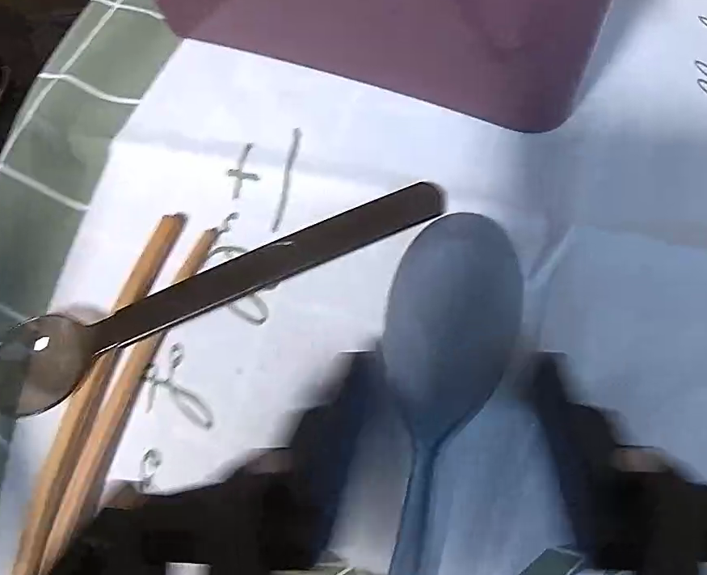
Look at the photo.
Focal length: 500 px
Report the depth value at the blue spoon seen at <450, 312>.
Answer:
roughly 11.6 cm
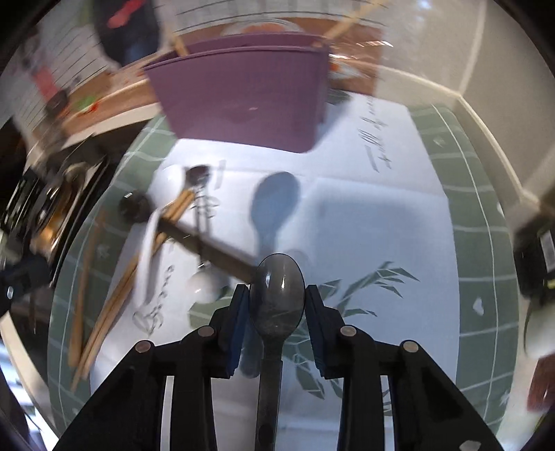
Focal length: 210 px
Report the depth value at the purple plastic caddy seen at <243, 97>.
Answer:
roughly 15.3 cm
